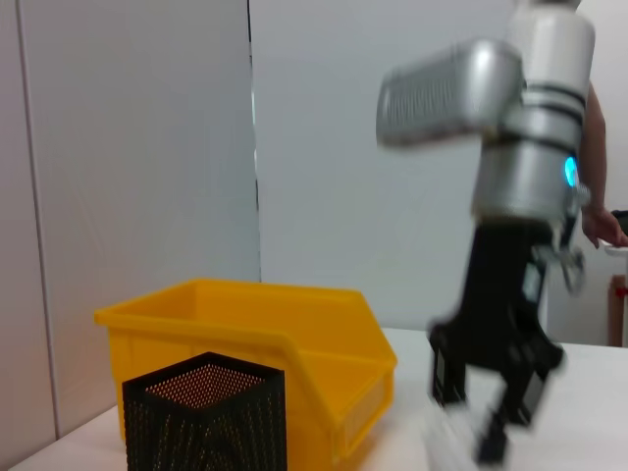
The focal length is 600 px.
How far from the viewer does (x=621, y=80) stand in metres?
2.34

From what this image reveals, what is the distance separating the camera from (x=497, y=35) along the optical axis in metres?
0.75

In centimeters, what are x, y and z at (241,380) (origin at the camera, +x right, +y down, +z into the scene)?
(-4.3, 9.4, 39.6)

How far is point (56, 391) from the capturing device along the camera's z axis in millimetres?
526

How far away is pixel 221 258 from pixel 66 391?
29.5cm

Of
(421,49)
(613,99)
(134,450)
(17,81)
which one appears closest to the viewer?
(134,450)

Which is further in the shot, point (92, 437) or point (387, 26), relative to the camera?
point (387, 26)

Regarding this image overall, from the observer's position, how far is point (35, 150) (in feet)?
1.63

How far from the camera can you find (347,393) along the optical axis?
52.3 cm

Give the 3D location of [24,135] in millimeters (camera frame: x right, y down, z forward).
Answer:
(-228, -83, 486)

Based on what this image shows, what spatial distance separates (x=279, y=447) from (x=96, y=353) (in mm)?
272

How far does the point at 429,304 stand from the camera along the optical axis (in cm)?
83.4

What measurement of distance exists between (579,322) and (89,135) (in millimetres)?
2544

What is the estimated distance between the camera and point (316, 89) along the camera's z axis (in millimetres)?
838

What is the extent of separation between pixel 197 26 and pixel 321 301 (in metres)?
0.39

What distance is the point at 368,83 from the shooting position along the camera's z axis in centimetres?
81.2

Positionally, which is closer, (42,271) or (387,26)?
(42,271)

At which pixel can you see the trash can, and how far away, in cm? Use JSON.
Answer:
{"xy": [324, 354], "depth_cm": 55.1}
